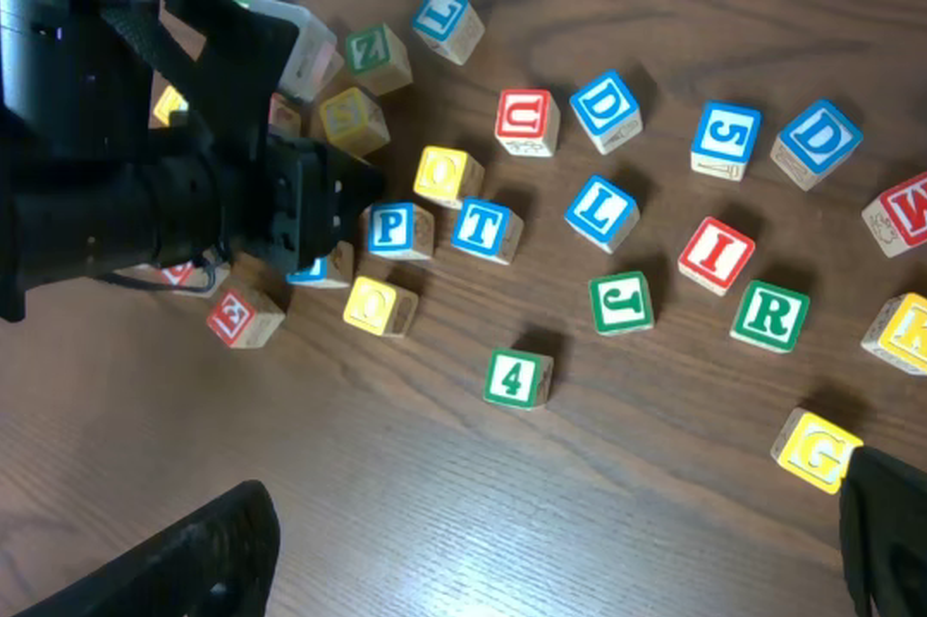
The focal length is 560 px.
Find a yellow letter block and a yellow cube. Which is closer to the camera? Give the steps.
Yellow letter block: pixel (380, 308), depth: about 34.0 cm
Yellow cube: pixel (812, 447), depth: about 27.0 cm
Depths: 27.0 < 34.0
Closer to the camera: yellow cube
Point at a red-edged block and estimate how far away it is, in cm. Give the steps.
Pixel: (716, 255)
Edges: (699, 283), (732, 228)
Apparent span = sqrt((732 - 699)^2 + (283 - 228)^2) = 64 px
True span: about 3.3 cm
Distance from the camera = focal length * true span / apparent span = 560 * 3.3 / 64 = 28.9 cm
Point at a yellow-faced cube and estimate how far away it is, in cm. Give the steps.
Pixel: (449, 171)
Edges: (418, 167), (479, 187)
Apparent span = sqrt((479 - 418)^2 + (187 - 167)^2) = 64 px
True span: about 3.9 cm
Distance from the camera = focal length * true span / apparent span = 560 * 3.9 / 64 = 34.1 cm
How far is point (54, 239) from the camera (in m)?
0.209
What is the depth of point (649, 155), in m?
0.337
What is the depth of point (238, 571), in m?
0.084
